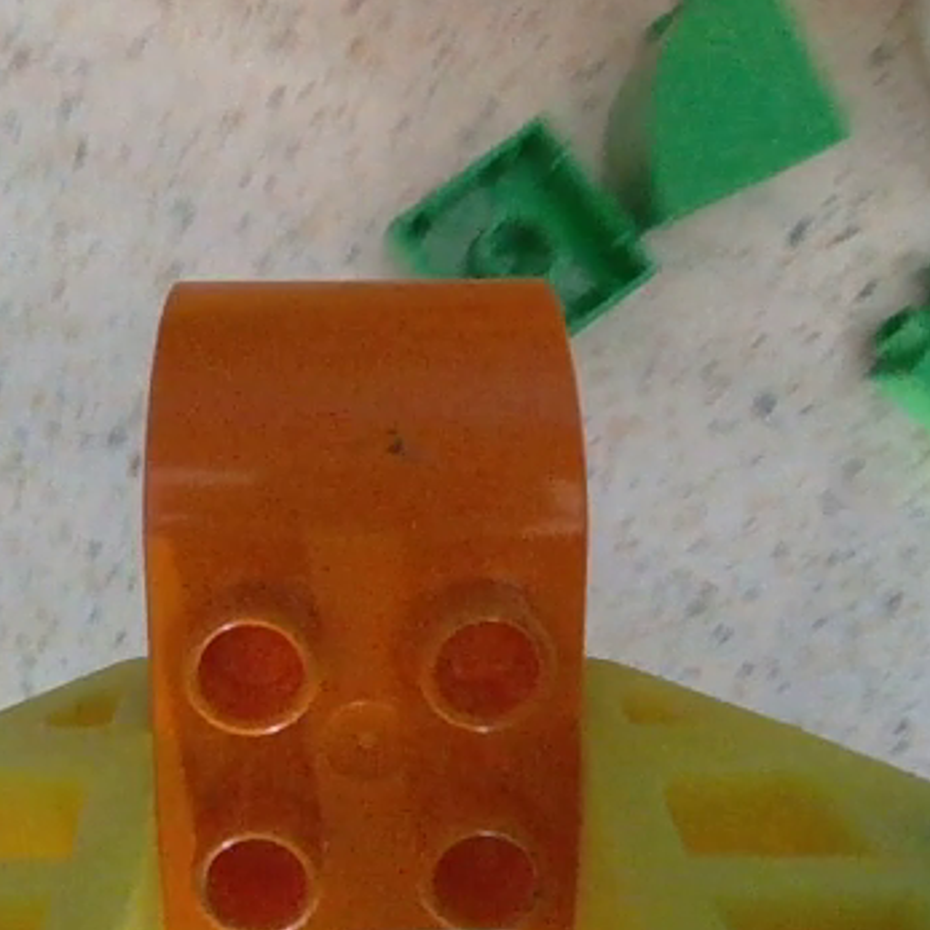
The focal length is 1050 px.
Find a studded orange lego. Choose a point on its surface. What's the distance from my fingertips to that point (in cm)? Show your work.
Where the fingertips would meet: pixel (370, 716), depth ≈ 9.3 cm
Studded orange lego: pixel (365, 510), depth ≈ 7.1 cm
Forward = object depth - fingertip depth = 7.1 - 9.3 = -2.2 cm
Right of the fingertips ≈ -0.1 cm
Down from the fingertips ≈ -2.2 cm
Straight-line distance = √(forward² + right² + down²) = √((-2.2)² + (-0.1)² + (-2.2)²) = 3.1 cm
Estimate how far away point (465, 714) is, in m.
0.070
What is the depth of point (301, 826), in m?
0.071
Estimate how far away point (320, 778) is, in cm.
7.1
